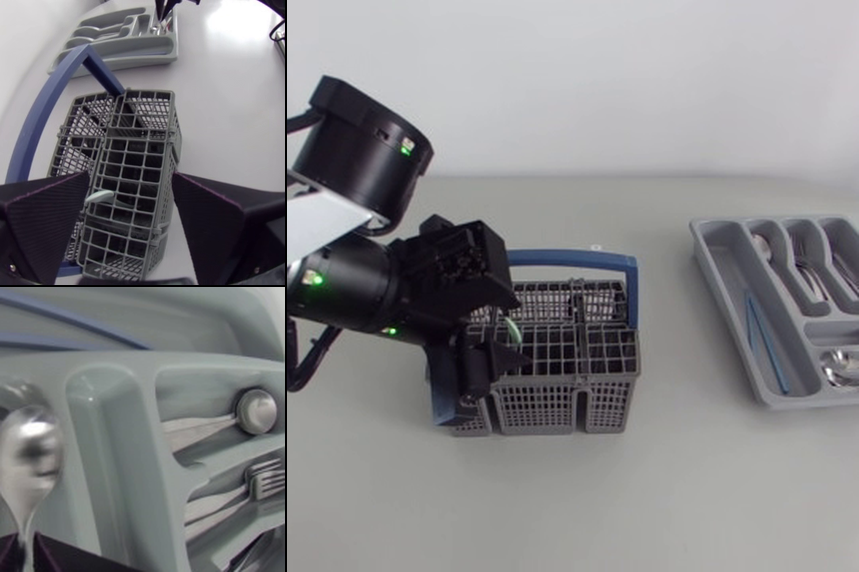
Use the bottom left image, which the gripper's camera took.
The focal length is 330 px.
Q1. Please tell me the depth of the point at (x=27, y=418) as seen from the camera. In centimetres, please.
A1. 10.0 cm.

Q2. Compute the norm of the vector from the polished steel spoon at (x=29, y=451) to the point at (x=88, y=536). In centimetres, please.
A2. 4.8 cm.

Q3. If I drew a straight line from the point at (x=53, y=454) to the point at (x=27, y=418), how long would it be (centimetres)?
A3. 1.4 cm.

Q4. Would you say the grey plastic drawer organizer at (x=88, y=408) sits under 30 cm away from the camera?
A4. Yes.

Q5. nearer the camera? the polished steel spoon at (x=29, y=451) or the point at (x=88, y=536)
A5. The polished steel spoon at (x=29, y=451).

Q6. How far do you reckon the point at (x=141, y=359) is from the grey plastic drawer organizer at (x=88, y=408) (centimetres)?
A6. 3.9 cm.

